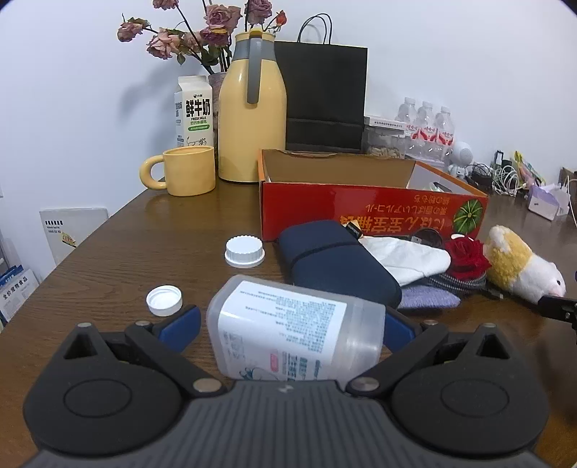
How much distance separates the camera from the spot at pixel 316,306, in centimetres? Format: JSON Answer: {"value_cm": 12.1}
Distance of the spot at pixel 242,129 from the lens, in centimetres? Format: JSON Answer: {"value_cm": 46.6}
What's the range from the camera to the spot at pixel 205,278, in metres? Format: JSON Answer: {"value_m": 0.244}
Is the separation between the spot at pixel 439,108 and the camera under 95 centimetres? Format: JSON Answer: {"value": true}
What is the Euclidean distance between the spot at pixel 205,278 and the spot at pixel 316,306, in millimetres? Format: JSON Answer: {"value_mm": 153}
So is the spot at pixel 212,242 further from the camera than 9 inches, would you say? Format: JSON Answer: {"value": true}
